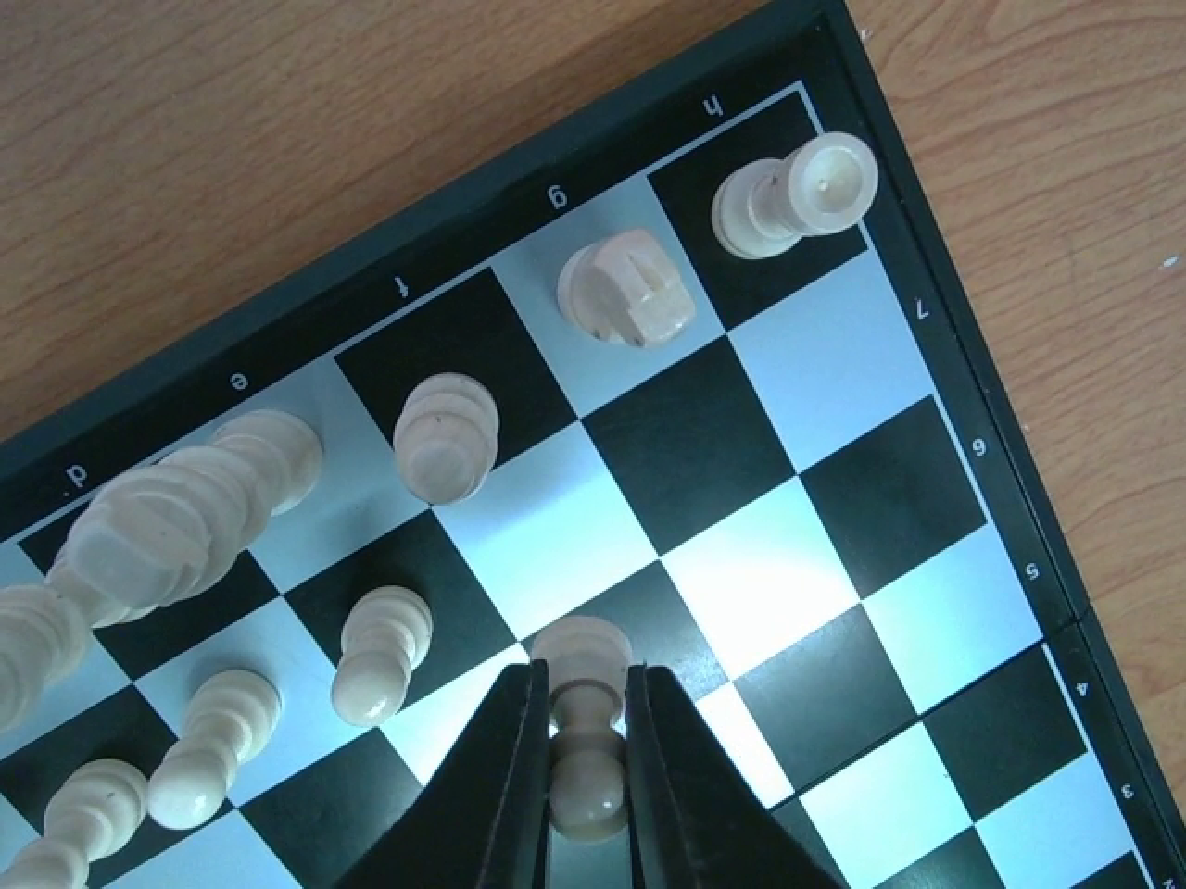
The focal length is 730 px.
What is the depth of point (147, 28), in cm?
12.6
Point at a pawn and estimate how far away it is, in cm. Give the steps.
Location: (232, 713)
Edge pixels: (174, 828), (254, 675)
Span in pixels = sqrt((254 - 174)^2 + (828 - 675)^2) = 173 px
Real span ≈ 2.8 cm
Depth = focal length * real span / span in pixels = 730 * 2.8 / 173 = 11.8 cm
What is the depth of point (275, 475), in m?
0.108
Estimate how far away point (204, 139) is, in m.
0.131
